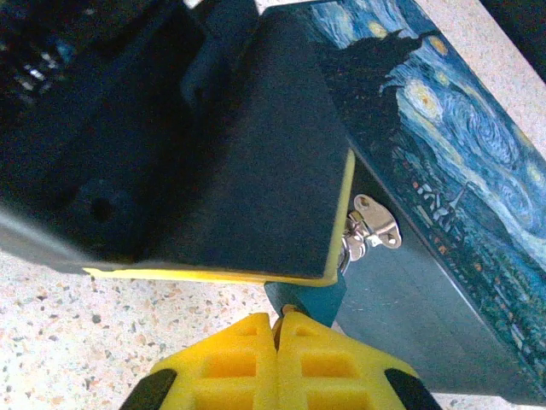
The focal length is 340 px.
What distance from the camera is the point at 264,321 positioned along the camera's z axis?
0.084 m

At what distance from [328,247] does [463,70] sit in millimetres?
157

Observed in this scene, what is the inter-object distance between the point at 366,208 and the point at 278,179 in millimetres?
62

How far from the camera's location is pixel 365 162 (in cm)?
11.8

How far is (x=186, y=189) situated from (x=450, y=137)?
136mm

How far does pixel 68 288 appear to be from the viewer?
0.463 feet

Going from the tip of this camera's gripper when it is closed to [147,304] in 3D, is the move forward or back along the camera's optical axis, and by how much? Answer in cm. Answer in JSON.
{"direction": "forward", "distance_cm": 5.7}

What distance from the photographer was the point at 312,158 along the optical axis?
7.4 cm

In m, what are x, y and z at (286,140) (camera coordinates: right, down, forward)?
(0.002, -0.014, 0.068)

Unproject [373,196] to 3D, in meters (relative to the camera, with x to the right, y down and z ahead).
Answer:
(0.036, -0.004, 0.121)

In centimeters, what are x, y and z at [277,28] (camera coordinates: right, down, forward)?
(0.1, -3.7, 6.8)

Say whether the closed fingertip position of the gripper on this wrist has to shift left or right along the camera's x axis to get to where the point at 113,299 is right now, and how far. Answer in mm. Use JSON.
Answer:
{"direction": "left", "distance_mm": 72}

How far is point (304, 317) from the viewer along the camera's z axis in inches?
3.46

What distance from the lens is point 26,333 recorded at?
130mm

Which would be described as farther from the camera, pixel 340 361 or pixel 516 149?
pixel 516 149

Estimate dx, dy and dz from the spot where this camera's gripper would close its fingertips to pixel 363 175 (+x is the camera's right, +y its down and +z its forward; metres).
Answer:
(0.030, -0.046, 0.027)

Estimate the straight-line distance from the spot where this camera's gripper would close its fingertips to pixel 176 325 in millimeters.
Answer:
77

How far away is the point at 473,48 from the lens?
35.9 cm

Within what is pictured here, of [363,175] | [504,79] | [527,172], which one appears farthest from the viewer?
[504,79]

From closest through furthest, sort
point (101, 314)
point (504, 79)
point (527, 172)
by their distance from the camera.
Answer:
point (101, 314), point (527, 172), point (504, 79)

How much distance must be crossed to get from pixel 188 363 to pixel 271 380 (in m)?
0.018

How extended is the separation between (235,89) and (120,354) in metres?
0.127

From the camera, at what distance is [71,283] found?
142 mm

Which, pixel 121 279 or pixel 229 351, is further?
pixel 121 279

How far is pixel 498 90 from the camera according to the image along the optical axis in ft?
1.142

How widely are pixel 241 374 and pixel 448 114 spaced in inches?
5.77
